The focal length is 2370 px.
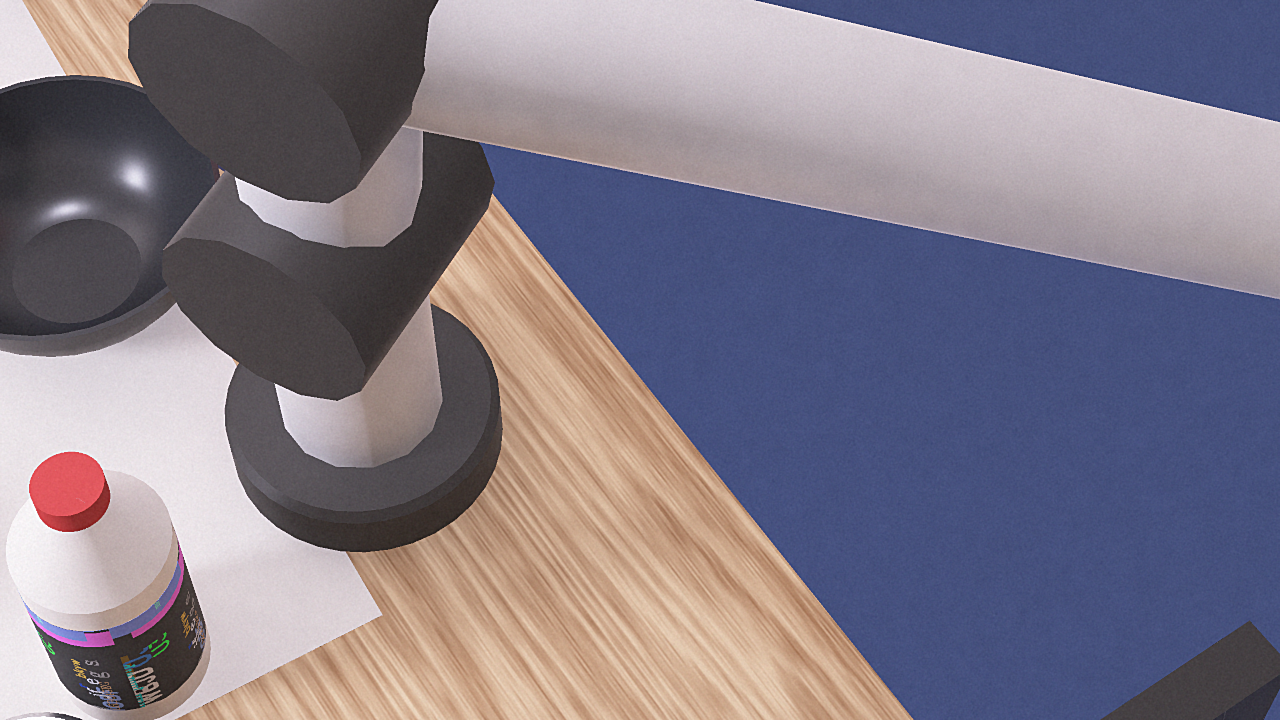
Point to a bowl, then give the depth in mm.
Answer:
(88,212), 1208 mm

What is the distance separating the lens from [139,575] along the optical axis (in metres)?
0.97

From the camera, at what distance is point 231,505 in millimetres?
1119

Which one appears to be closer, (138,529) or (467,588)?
(138,529)

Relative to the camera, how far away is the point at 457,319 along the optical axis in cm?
113.9

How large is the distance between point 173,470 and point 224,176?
0.20m

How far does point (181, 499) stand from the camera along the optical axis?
1121 millimetres

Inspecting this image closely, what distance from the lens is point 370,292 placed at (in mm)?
951

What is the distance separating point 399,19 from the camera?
2.743 feet

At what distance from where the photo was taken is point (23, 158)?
3.943ft

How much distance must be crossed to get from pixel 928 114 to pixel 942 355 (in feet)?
4.37

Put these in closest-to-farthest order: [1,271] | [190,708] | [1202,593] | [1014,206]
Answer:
[1014,206] → [190,708] → [1,271] → [1202,593]

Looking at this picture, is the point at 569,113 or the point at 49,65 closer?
the point at 569,113

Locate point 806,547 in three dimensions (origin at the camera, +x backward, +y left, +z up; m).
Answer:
(-2.133, -0.150, -0.169)

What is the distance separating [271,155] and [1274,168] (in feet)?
1.39

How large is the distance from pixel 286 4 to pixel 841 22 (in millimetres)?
240

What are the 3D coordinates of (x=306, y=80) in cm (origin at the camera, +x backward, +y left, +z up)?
(-81.3, 11.4, 9.6)

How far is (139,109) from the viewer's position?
1.19m
